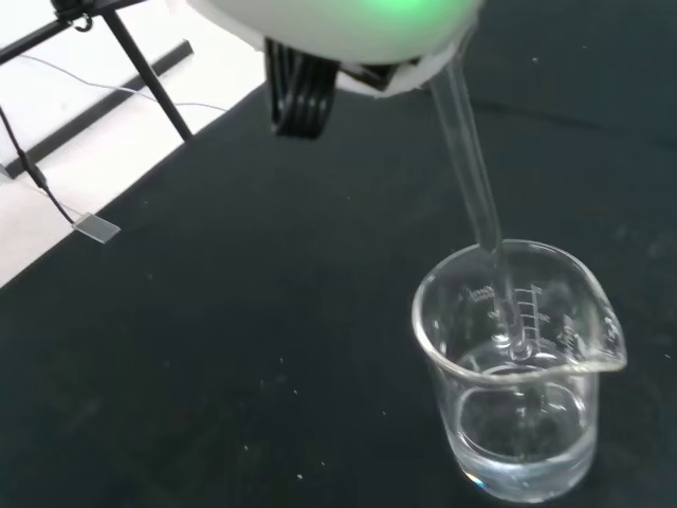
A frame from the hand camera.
Estimate the camera's range to the spot at pixel (286, 238). (Unit: m) Leave out the unit.
0.441
Estimate, in the real 3D scene, the distance from the spot at pixel (110, 178) to the spot at pixel (561, 69). (Unit: m) Leave out the unit.
1.730
Camera distance of the spot at pixel (560, 473), in m? Leave out the unit.
0.267
Tell me the distance between the camera and the spot at pixel (53, 105). (Unit: m) Leave out the unit.
2.172
